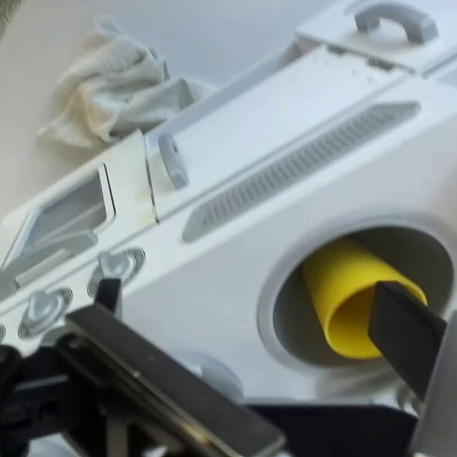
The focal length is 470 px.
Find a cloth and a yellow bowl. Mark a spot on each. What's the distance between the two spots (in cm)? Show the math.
Cloth: at (126, 83), depth ≈ 67.1 cm
Yellow bowl: at (339, 280), depth ≈ 34.2 cm
Difference across the image ≈ 30.7 cm
Depth difference = 67.1 - 34.2 = 32.9 cm
Total distance = sqrt(difference across the image^2 + depth difference^2) = sqrt(30.7^2 + 32.9^2) = 45.0 cm
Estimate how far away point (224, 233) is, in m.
0.327
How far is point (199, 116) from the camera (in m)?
0.579
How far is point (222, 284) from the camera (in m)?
0.347
